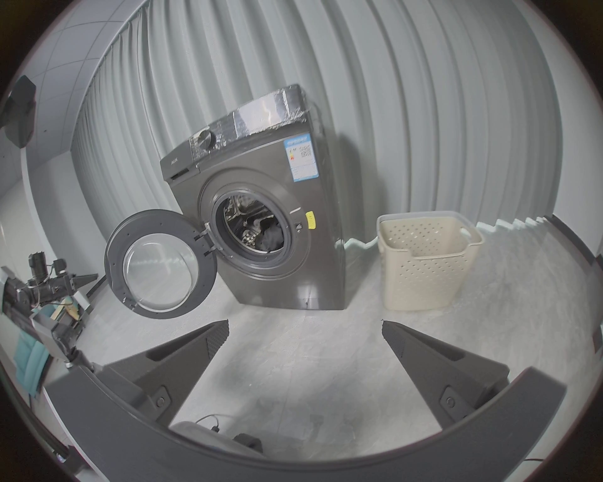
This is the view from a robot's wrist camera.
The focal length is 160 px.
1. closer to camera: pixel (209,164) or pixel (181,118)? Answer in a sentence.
The nearer to the camera, of pixel (209,164) and pixel (181,118), is pixel (209,164).
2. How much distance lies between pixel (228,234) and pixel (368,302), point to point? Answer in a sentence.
Between pixel (228,234) and pixel (368,302), the distance is 69.8 centimetres.
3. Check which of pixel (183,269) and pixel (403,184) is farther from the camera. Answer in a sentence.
Looking at pixel (183,269) and pixel (403,184), the one further back is pixel (403,184).
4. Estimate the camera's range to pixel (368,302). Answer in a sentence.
The distance between the camera and pixel (368,302) comes out to 70.9 centimetres.
